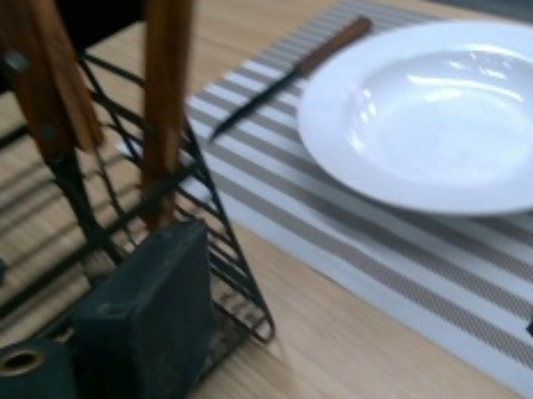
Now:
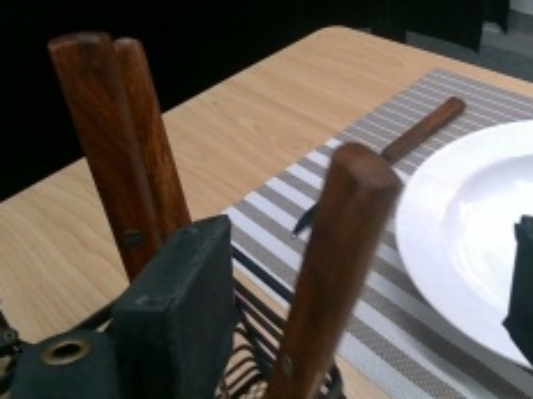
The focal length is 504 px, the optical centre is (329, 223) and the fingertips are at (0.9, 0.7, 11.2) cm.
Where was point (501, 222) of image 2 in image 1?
[397, 111]
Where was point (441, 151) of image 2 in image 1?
[342, 56]
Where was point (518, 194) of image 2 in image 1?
[413, 88]
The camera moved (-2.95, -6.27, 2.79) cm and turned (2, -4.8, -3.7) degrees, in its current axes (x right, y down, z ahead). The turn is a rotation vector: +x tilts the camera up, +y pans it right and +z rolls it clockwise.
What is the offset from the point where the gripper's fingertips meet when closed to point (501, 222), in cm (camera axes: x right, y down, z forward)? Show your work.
Same point in image 1: (397, 111)
Lens distortion: small
With the camera's turn undone = (397, 111) rotated by (-2, 4.8, 3.7) degrees = (447, 134)
Parallax in y = 134 − 222 = -88 px
Pixels from centre = 134 − 223 = -89 px
Depth = (focal length × move down − pixels from centre × move ahead) ÷ parallax = (504 × (-6.27) − (-89) × 2.79) ÷ (-88) = (-3160.08 − (-248.31)) ÷ (-88) = -2911.77 ÷ (-88) = 33.1 cm
Right of the camera = (x − centre x) × depth ÷ focal length = (501 − 329) × 33.1 ÷ 504 = 11.3 cm
Down from the camera = (y − centre y) × depth ÷ focal length = (222 − 223) × 33.1 ÷ 504 = -0.1 cm
From the fingertips = (right, down, depth) − fingertips = (11.3, -0.1, 33.1) − (0.9, 0.7, 11.2) = (10.4, -0.8, 21.9) cm
Would the fingertips close on that exact spot? no
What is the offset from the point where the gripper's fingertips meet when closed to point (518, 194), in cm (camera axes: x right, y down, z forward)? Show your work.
Same point in image 1: (413, 88)
Lens distortion: small
With the camera's turn undone = (413, 88) rotated by (-2, 4.8, 3.7) degrees = (464, 111)
Parallax in y = 111 − 194 = -83 px
Pixels from centre = 111 − 223 = -112 px
Depth = (focal length × move down − pixels from centre × move ahead) ÷ parallax = (504 × (-6.27) − (-112) × 2.79) ÷ (-83) = (-3160.08 − (-312.48)) ÷ (-83) = -2847.6 ÷ (-83) = 34.3 cm
Right of the camera = (x − centre x) × depth ÷ focal length = (518 − 329) × 34.3 ÷ 504 = 12.9 cm
Down from the camera = (y − centre y) × depth ÷ focal length = (194 − 223) × 34.3 ÷ 504 = -2.0 cm
From the fingertips = (right, down, depth) − fingertips = (12.9, -2.0, 34.3) − (0.9, 0.7, 11.2) = (12.0, -2.7, 23.1) cm
Would the fingertips close on that exact spot? no
